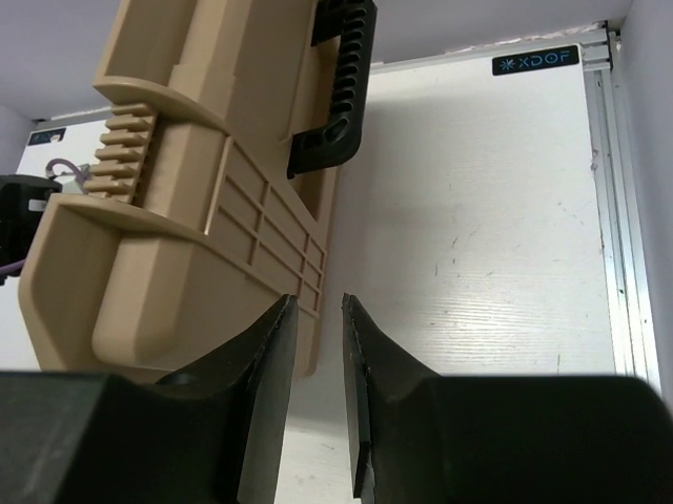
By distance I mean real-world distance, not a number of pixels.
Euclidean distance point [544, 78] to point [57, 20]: 30.3 in
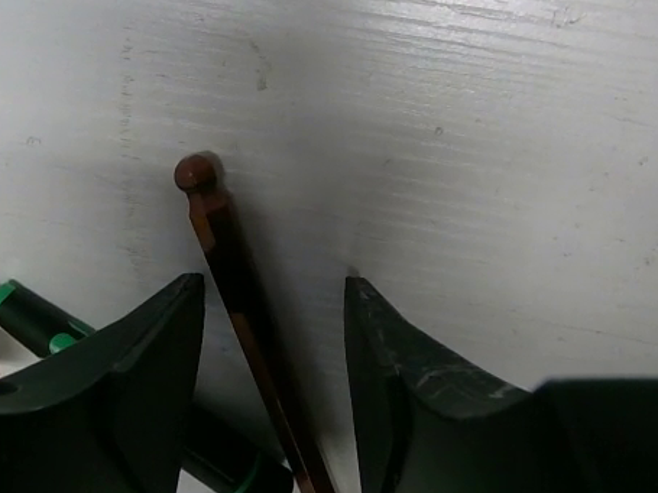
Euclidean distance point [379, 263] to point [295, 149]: 1.5 in
